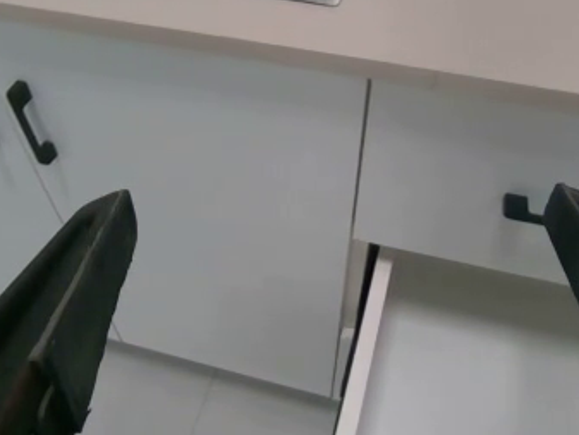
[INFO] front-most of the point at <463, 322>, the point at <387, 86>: the point at <387, 86>
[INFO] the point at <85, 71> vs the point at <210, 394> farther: the point at <210, 394>
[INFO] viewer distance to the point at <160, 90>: 20.7 inches
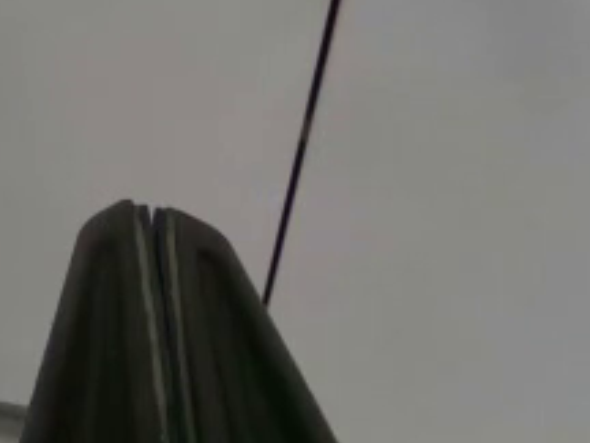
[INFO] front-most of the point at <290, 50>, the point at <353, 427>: the point at <290, 50>
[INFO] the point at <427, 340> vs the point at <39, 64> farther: the point at <427, 340>
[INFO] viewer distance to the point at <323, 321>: 23.4 inches
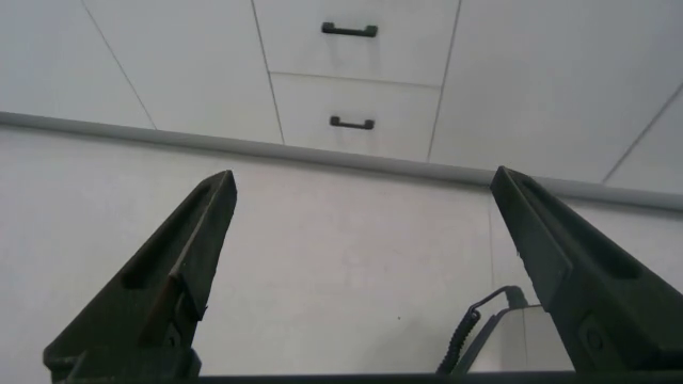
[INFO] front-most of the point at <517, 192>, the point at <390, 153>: the point at <517, 192>
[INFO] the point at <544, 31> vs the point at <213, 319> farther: the point at <213, 319>
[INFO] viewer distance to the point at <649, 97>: 25.1 inches
